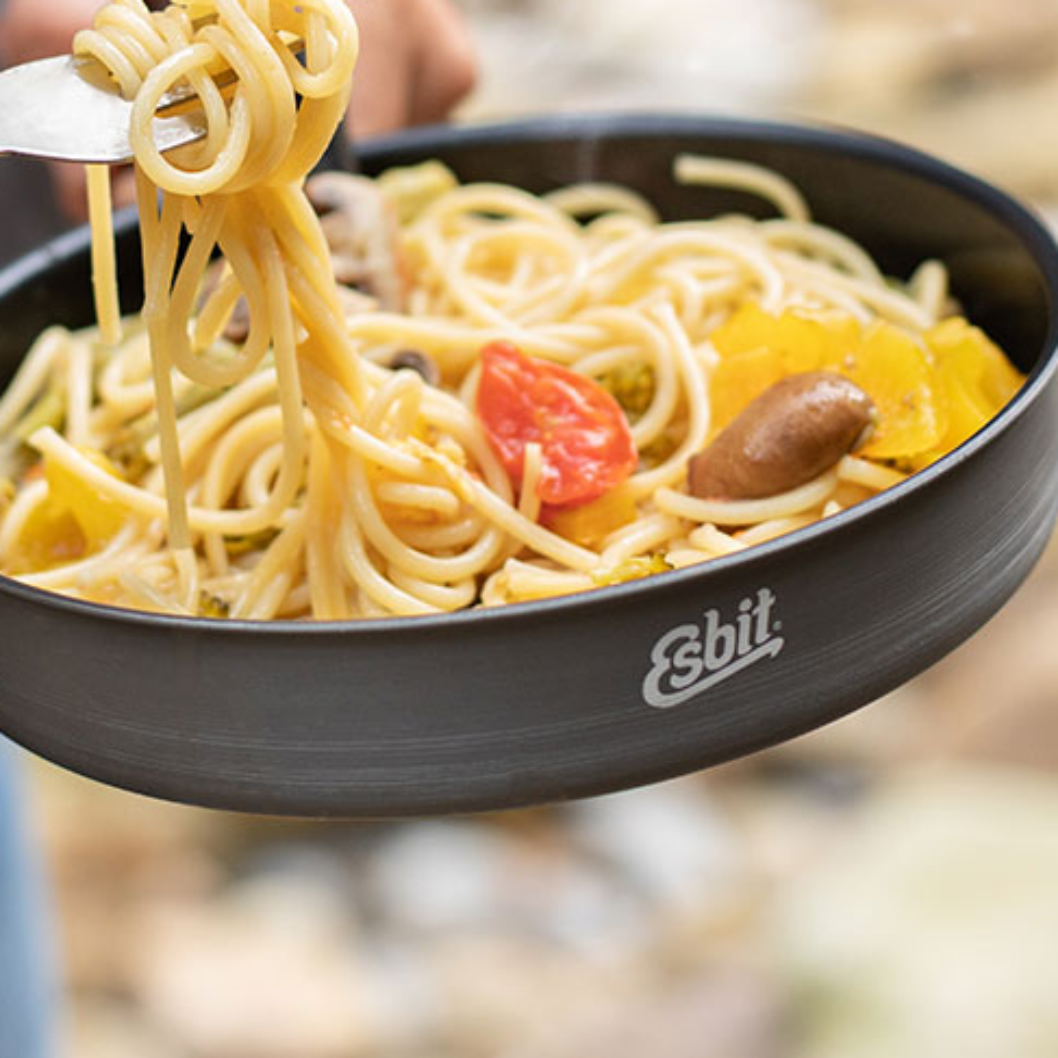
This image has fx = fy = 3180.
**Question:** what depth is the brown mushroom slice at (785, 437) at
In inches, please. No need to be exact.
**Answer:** 18 inches

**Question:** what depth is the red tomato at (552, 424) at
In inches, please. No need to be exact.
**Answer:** 19 inches

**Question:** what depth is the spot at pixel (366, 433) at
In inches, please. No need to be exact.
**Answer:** 19 inches

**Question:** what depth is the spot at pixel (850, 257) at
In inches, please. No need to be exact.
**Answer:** 21 inches

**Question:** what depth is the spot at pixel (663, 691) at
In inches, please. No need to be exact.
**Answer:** 16 inches

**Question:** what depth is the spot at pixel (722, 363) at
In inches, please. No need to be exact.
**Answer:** 20 inches

